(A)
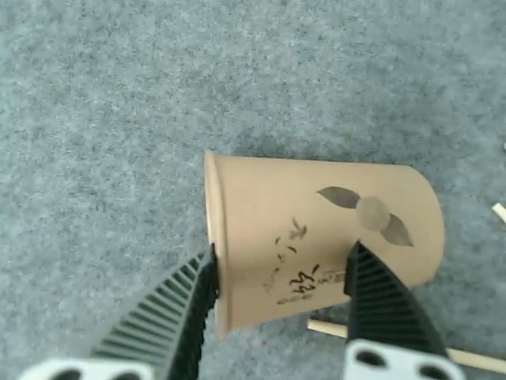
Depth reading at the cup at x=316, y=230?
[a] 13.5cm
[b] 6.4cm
a
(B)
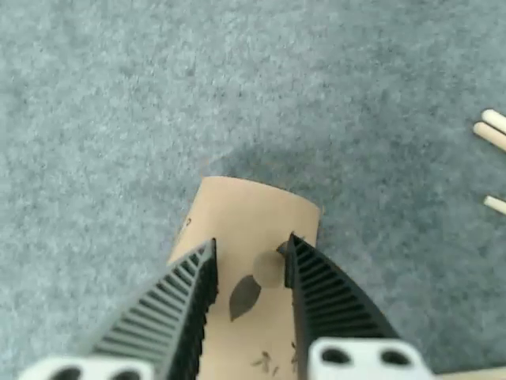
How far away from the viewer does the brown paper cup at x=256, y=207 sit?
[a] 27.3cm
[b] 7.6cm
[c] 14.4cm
c
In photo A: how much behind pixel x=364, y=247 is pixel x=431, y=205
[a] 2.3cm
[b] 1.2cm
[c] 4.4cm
c
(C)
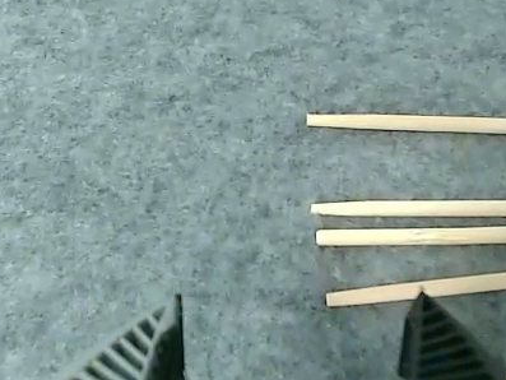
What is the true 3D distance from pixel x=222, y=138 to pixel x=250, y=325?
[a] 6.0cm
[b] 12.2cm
a
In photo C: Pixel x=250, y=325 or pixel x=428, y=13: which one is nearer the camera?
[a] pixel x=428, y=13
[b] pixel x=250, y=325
b
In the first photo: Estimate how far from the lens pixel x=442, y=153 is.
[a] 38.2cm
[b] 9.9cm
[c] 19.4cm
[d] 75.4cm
c
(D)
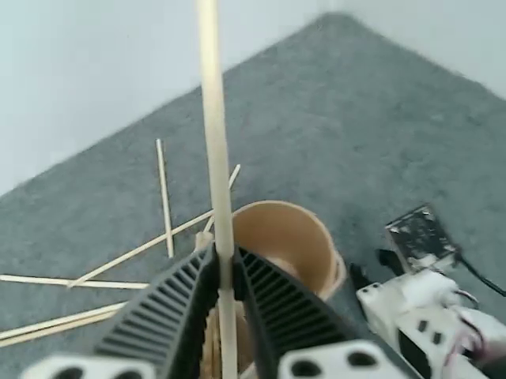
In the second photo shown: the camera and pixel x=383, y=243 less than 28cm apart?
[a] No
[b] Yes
b
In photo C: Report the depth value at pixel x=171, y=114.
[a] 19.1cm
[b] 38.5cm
a
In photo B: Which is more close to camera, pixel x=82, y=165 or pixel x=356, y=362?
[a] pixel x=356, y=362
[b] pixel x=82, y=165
a
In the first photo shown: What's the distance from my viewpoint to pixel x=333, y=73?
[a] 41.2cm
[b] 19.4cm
b
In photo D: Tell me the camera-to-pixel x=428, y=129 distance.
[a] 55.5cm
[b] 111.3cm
a
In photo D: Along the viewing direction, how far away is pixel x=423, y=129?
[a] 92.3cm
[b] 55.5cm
b
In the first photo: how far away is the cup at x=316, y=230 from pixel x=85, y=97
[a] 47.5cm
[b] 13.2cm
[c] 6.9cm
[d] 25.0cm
b
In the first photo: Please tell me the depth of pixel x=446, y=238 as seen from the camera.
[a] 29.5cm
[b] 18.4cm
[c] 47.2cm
b
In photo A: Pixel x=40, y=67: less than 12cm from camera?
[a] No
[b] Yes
a
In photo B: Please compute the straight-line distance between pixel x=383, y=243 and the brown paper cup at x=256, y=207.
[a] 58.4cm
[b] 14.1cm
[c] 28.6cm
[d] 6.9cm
d
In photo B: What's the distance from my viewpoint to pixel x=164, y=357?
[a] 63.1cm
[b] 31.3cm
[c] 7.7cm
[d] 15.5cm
c
